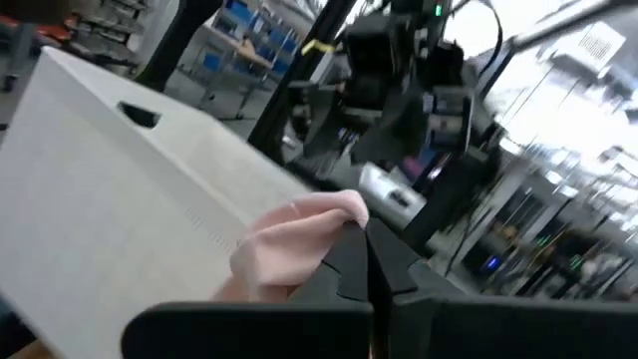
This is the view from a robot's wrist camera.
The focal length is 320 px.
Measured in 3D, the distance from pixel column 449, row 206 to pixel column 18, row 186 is twenty-three inches.
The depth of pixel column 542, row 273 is one hundred fifty-nine inches.
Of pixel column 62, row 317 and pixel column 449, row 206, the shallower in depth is pixel column 62, row 317.
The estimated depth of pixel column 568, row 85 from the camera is one hundred forty-two inches.
